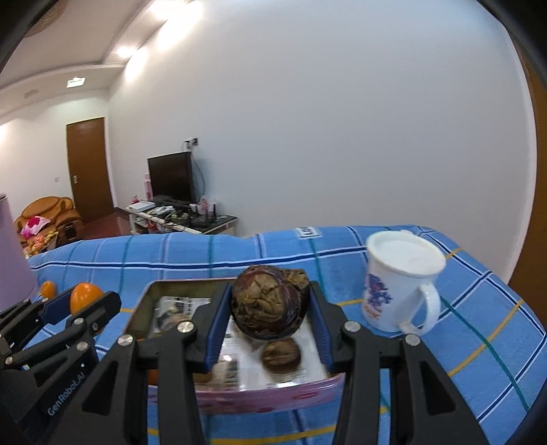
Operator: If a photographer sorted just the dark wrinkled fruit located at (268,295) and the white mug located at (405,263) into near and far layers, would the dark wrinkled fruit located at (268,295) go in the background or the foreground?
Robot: The foreground.
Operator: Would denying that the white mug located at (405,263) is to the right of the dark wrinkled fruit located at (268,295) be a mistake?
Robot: Yes.
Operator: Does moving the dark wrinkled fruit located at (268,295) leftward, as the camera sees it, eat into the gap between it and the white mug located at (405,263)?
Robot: No.
